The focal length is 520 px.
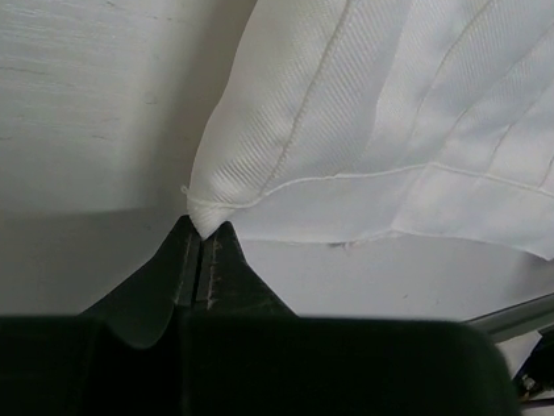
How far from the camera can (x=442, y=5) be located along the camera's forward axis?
15.4 centimetres

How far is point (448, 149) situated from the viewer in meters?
0.21

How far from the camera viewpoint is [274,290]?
0.662ft

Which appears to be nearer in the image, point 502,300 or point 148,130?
point 148,130

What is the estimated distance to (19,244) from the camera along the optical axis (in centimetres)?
12.5

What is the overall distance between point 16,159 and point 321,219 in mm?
108

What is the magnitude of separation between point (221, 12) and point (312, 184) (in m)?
0.07

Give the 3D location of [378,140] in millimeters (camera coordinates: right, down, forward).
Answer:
(33, -22, 171)

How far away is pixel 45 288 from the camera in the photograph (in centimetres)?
13.7

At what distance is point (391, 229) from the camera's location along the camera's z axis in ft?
0.73

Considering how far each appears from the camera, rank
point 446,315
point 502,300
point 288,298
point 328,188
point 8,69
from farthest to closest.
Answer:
1. point 502,300
2. point 446,315
3. point 288,298
4. point 328,188
5. point 8,69

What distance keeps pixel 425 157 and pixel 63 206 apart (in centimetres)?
13.6

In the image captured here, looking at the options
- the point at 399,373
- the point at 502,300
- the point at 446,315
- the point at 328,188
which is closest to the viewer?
the point at 399,373

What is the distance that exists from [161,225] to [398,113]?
0.275ft

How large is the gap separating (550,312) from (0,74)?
44.6 centimetres

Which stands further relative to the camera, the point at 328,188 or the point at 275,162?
the point at 328,188

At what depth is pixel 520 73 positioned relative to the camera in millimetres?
198

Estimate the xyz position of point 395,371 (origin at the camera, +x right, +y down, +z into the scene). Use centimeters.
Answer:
(0.7, 1.0, 3.4)

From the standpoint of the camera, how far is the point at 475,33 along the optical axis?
167 mm

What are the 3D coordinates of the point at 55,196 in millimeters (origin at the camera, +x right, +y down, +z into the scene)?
(-55, -3, 124)

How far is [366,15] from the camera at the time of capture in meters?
0.13

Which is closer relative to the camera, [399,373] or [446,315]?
[399,373]
